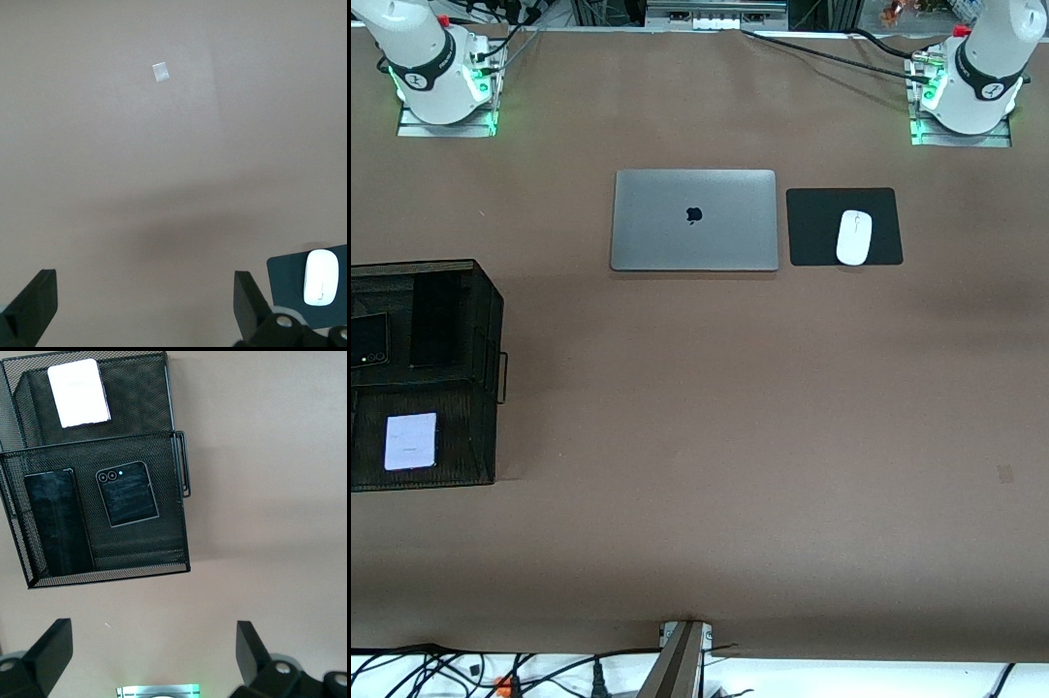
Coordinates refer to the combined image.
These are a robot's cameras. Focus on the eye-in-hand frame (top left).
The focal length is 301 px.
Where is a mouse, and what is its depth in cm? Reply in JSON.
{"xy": [321, 276], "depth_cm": 54.9}
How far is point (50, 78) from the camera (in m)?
0.547
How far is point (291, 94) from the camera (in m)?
0.528
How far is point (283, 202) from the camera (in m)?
0.555
